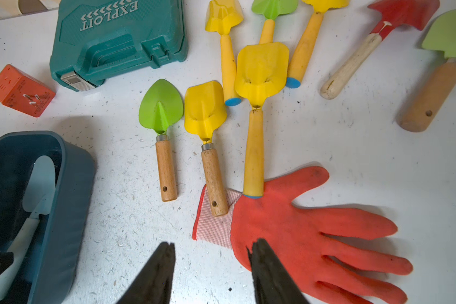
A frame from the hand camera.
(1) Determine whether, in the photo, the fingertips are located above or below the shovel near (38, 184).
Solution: In the photo, the fingertips are below the shovel near (38, 184).
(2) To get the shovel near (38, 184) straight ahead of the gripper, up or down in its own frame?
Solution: For pointing at the shovel near (38, 184), the required vertical shift in gripper coordinates is down.
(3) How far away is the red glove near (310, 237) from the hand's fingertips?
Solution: Estimated at 6 in.
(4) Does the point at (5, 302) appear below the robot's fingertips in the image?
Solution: Yes.
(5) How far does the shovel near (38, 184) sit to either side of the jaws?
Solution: Estimate: 12 in to the left.
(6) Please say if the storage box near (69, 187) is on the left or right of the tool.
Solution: Looks like left.
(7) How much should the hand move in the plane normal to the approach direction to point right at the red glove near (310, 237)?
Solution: In the tool frame, pointing the fingers straight at the red glove near (310, 237) calls for a shift of 4 in to the right and 3 in down.
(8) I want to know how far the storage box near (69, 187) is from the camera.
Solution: Approximately 10 in.
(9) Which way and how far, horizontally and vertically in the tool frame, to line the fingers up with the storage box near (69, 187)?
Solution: Shift 8 in to the left and 3 in down.
